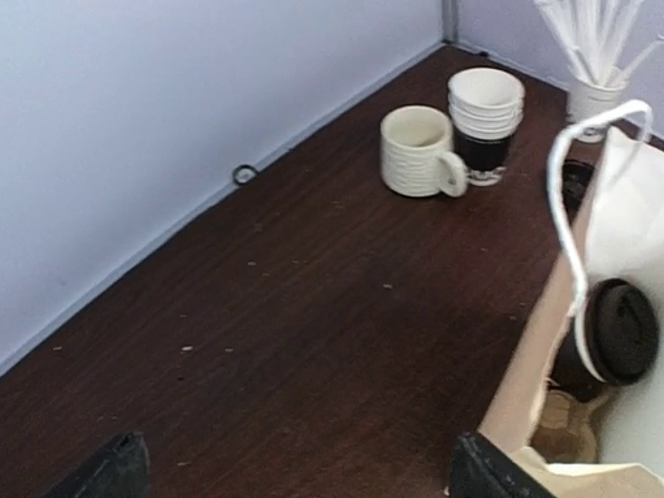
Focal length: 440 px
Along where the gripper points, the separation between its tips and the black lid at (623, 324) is 15.5cm.
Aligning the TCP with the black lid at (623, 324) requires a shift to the right.
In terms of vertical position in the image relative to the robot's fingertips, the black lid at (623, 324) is further up.
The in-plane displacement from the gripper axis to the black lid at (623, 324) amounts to 25.2cm right and 8.7cm down.
